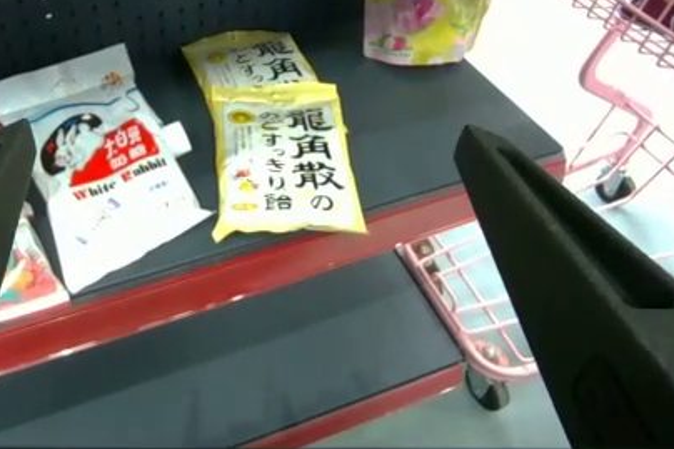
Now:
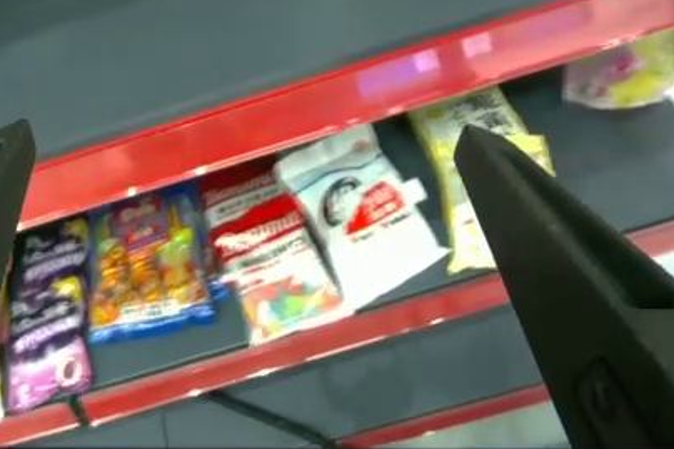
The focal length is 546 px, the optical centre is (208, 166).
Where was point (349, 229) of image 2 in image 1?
[76, 179]
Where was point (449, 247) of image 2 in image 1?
[214, 208]
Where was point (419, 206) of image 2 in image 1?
[180, 158]
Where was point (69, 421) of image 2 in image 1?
out of view
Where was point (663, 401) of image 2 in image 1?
on the gripper
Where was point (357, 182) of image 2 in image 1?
[98, 121]
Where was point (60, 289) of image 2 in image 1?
out of view
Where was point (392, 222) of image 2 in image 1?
[137, 173]
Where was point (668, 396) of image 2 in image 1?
on the gripper
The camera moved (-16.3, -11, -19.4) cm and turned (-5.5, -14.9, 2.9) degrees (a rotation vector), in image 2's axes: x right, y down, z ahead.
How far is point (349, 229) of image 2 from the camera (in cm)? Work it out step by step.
Match in image 1: (76, 179)
Lens distortion: small
Without the rotation = (76, 179) rotated by (5.5, 14.9, -2.9) degrees = (220, 130)
Shift in x = 220 − 349 = -129 px
Pixels from centre = 220 − 208 = 12 px
Depth = (focal length × move right − pixels from centre × move ahead) / shift = (546 × (-16.3) − 12 × (-19.4)) / (-129) = (-8899.8 − (-232.8)) / (-129) = -8667 / (-129) = 67.2 cm
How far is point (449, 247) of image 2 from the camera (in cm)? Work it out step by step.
Match in image 1: (214, 208)
Lens distortion: small
Without the rotation = (214, 208) rotated by (5.5, 14.9, -2.9) degrees = (360, 152)
Shift in y = 152 − 247 = -95 px
Pixels from centre = 152 − 166 = -14 px
Depth = (focal length × move down − pixels from centre × move ahead) / shift = (546 × (-11) − (-14) × (-19.4)) / (-95) = (-6006 − 271.6) / (-95) = -6277.6 / (-95) = 66.1 cm
